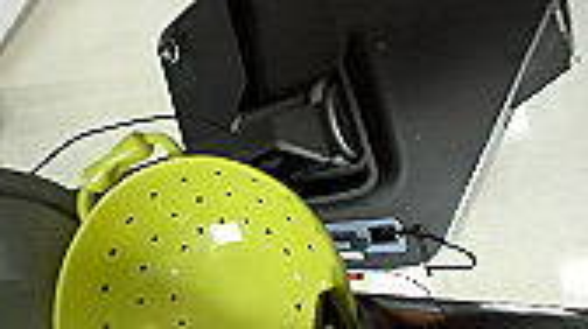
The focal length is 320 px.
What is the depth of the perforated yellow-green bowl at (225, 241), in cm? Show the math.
Real span ≈ 12.1 cm
Edges: (75, 241), (327, 241)
Apparent span = 327 - 75 = 252 px
Depth = focal length × real span / apparent span = 320 × 12.1 / 252 = 15.4 cm
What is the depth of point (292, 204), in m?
0.150
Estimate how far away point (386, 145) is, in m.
0.424
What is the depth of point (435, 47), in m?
0.385
